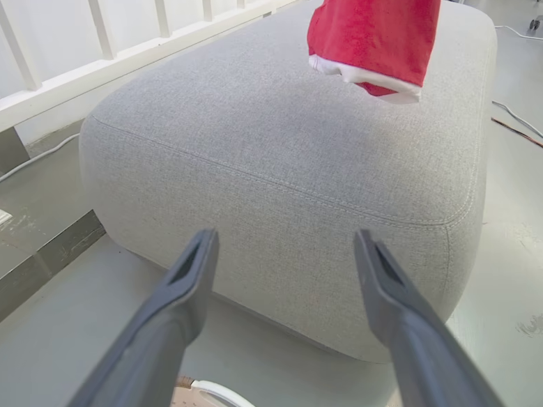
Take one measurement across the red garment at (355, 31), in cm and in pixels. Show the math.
Actual span ≈ 11.9 cm
Endpoints: (310, 24), (433, 44)
Span in the image = sqrt((433 - 310)^2 + (44 - 24)^2) = 125 px
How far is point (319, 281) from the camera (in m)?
0.379
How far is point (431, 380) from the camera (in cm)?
6.3
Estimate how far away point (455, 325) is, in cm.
60.6
